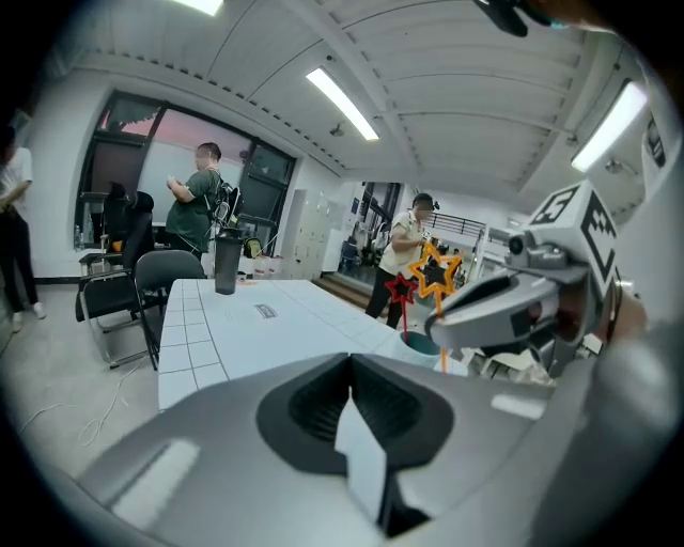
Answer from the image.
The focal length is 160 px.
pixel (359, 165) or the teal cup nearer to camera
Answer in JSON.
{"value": "teal cup"}

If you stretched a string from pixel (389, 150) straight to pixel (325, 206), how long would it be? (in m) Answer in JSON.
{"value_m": 1.65}

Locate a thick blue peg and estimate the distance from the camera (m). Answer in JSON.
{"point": null, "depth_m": null}

